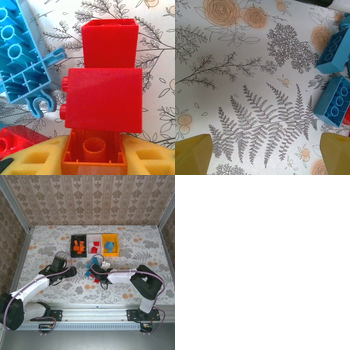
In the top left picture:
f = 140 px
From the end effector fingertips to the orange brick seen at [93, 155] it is 0.015m.
